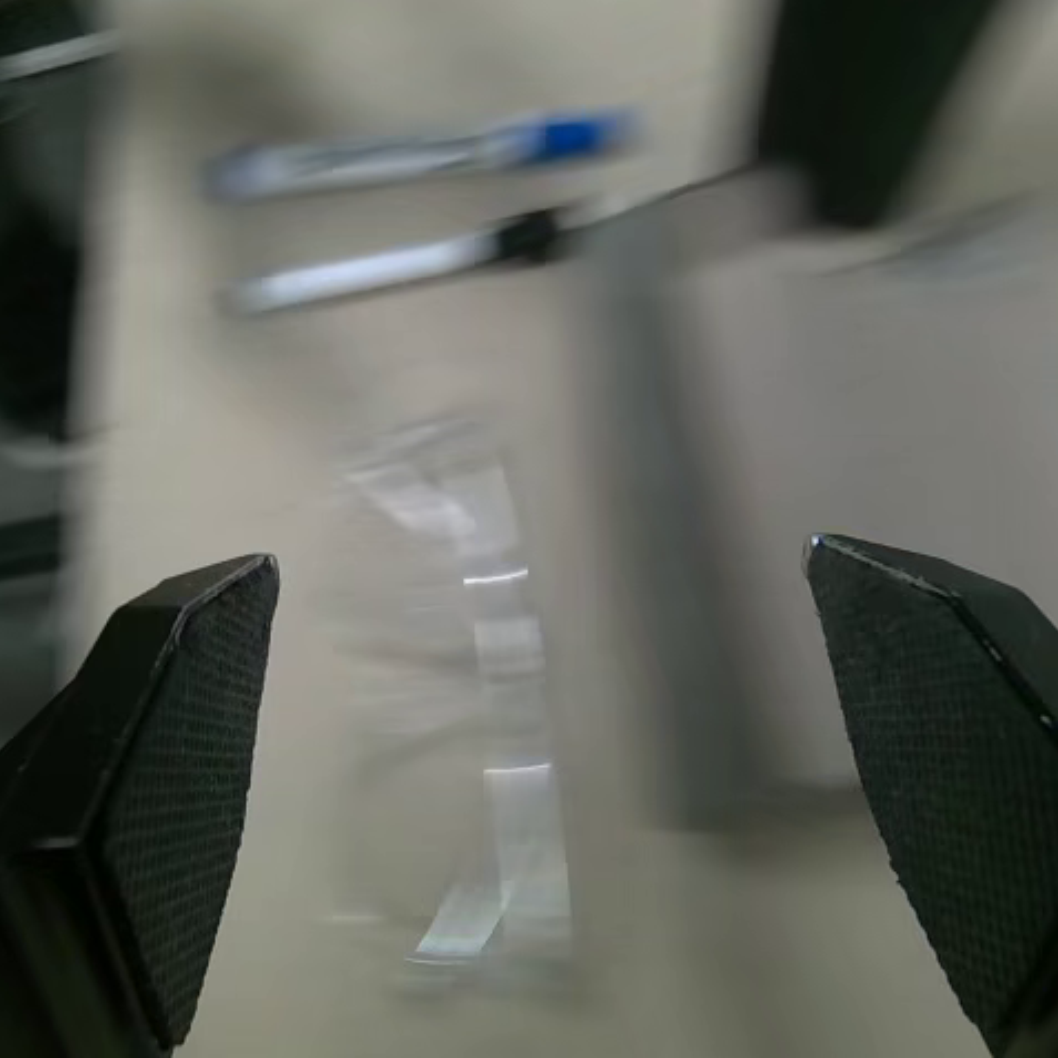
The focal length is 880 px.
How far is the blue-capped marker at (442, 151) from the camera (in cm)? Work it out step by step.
True size ≈ 13.6 cm
Endpoints: (212, 177), (631, 131)
Size in the image = √((631 − 212)² + (177 − 131)²) = 422 px
Distance = focal length × true size ÷ size in the image = 880 × 13.6 ÷ 422 = 28.4 cm
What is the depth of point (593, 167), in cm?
27.4
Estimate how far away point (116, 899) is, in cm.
6.0
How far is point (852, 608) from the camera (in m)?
0.09
